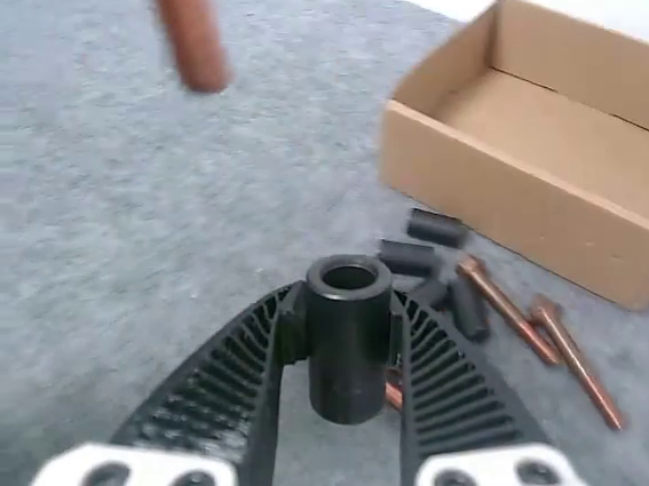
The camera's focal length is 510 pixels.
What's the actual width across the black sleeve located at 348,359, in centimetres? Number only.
2.0

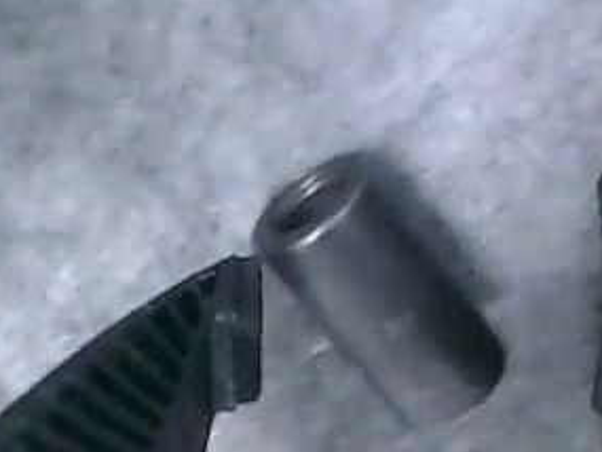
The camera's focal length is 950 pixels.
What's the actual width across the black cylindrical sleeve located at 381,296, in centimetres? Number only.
1.6

